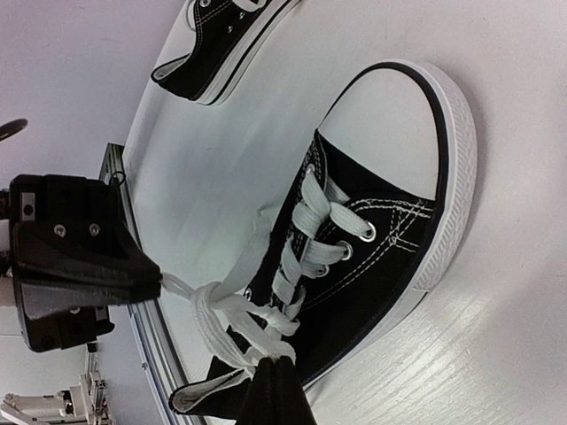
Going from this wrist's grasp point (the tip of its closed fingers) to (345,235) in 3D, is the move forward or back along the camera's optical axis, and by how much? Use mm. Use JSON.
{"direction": "forward", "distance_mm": 38}

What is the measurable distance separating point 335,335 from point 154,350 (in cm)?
30.7

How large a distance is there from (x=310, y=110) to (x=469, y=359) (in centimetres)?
17.9

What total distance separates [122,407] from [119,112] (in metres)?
0.637

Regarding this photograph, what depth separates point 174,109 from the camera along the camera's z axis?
15.49 inches

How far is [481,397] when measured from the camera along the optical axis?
0.102 meters

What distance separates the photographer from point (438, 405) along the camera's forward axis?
0.381 ft

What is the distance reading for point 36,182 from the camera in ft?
0.447

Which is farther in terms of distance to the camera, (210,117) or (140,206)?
(140,206)

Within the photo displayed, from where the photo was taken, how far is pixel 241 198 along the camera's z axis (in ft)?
0.823

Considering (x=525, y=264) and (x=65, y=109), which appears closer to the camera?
(x=525, y=264)

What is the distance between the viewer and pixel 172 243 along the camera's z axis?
350mm

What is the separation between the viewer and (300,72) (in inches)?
8.36

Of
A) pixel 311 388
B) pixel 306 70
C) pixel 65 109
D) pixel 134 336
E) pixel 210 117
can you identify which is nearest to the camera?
pixel 311 388

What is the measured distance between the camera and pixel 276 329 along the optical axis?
5.00 inches

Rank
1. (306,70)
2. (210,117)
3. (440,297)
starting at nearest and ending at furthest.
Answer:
(440,297), (306,70), (210,117)

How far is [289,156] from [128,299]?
14.7 centimetres

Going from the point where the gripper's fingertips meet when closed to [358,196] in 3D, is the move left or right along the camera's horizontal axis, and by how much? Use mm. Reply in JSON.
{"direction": "right", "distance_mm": 31}

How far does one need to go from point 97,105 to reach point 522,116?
668mm

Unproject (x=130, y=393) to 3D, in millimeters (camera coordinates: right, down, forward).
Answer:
(-269, 333, 450)

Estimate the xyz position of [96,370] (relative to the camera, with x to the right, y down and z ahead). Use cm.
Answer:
(-52.4, 45.7, 69.5)

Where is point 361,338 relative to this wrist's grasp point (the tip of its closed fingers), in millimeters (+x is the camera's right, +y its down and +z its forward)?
(37, 7, 36)

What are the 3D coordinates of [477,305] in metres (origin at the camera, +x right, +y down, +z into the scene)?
(0.090, 0.042, 0.113)

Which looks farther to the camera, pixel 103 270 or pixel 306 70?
pixel 306 70

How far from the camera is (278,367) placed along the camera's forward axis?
0.083m

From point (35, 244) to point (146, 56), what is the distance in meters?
0.533

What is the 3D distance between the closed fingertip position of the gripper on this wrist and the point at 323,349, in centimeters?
5.5
